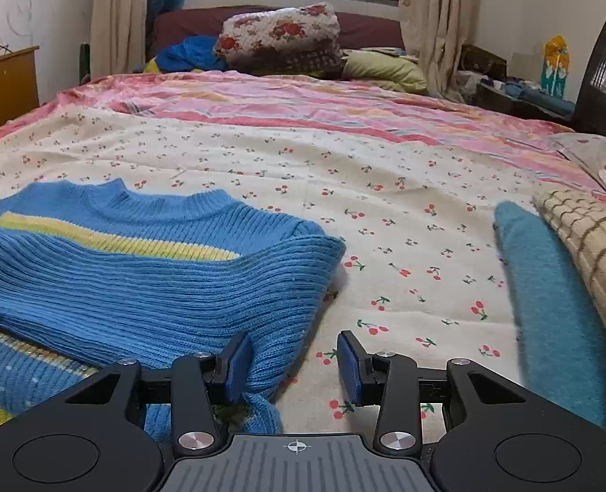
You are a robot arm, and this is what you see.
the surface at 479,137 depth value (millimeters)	635
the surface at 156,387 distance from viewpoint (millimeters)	81
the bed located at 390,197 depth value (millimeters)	369
